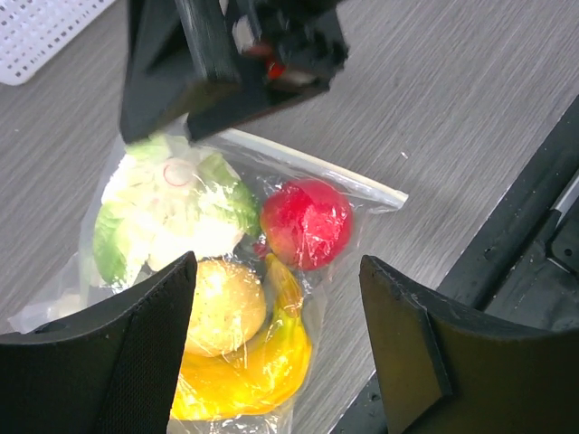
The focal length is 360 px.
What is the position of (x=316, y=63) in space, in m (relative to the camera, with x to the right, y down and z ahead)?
(0.011, -0.066, 0.151)

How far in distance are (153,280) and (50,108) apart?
0.369 metres

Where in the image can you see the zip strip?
(340,173)

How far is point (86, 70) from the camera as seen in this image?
38.5cm

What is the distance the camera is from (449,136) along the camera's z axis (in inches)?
13.47

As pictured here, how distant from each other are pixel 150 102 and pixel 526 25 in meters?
0.394

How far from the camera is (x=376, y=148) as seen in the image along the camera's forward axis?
0.345 metres

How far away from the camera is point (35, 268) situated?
0.345m

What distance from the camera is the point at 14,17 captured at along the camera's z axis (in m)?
0.397

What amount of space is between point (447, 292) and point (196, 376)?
0.224 meters

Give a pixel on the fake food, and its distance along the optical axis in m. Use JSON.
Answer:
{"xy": [306, 223], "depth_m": 0.261}

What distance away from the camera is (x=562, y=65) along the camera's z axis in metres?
0.349

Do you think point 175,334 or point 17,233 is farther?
point 17,233

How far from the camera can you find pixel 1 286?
344 millimetres

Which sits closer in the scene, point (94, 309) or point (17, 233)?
point (94, 309)

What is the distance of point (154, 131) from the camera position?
163mm

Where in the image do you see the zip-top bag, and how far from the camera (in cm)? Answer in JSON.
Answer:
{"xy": [217, 272], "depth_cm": 24.8}

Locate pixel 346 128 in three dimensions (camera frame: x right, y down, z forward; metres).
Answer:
(0.055, -0.089, 0.351)

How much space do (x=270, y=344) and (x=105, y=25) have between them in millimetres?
390
